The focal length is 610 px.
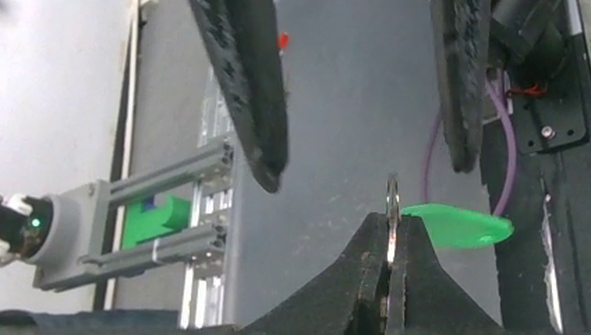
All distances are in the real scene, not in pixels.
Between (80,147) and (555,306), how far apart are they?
2412 millimetres

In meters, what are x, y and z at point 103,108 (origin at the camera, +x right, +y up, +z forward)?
(-0.796, 0.256, 2.782)

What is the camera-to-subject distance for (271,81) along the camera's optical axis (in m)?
0.105

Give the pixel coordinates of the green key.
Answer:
(457, 225)

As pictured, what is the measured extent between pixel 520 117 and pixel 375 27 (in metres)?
0.262

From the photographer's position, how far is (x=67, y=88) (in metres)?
2.682

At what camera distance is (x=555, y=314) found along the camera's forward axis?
1.627 ft

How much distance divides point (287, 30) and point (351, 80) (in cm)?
17.4

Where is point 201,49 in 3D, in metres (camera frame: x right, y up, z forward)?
(-0.370, 0.482, 2.579)

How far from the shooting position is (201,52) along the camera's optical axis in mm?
2573

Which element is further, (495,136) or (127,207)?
(127,207)

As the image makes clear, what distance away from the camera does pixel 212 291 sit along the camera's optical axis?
83.2 cm

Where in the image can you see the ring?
[393,197]

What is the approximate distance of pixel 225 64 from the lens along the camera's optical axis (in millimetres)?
102

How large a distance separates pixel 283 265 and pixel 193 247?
160 mm

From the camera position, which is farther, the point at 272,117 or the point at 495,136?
the point at 495,136

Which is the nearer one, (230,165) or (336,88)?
(336,88)

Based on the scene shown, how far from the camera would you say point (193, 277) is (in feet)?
2.852

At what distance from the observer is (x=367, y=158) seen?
708mm
